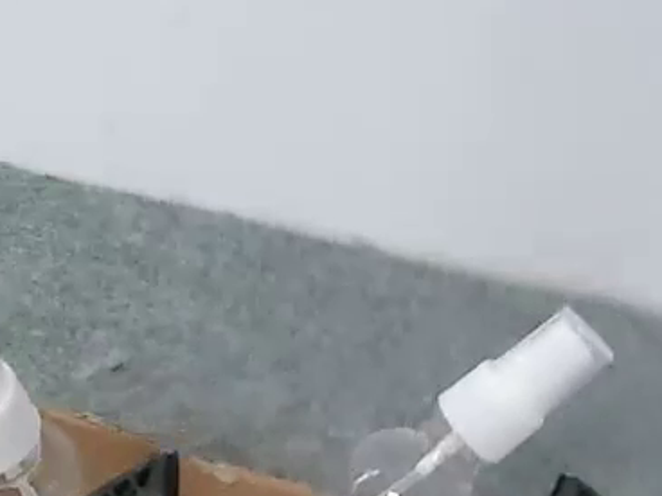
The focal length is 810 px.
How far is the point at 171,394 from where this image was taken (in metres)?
0.418

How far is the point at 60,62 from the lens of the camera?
0.496m

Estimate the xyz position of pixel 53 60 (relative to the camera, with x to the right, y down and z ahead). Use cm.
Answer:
(-17.0, -11.5, 49.6)

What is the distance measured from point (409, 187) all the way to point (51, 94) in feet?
0.769

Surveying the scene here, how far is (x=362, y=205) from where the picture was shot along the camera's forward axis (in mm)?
531

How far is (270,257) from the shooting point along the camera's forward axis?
50.6 cm

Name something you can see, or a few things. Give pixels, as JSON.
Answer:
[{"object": "pale wall", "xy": [303, 45]}]

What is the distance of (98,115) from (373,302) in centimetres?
21.3

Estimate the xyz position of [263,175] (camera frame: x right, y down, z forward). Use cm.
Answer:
(-4.4, -4.7, 53.0)

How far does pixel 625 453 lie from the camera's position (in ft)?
1.421

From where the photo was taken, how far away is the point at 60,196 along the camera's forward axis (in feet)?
1.697

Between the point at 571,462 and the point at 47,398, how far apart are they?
27.5 cm

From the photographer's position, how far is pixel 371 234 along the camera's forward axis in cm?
54.1

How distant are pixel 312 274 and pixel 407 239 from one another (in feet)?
0.248

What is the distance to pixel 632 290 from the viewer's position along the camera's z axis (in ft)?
1.714
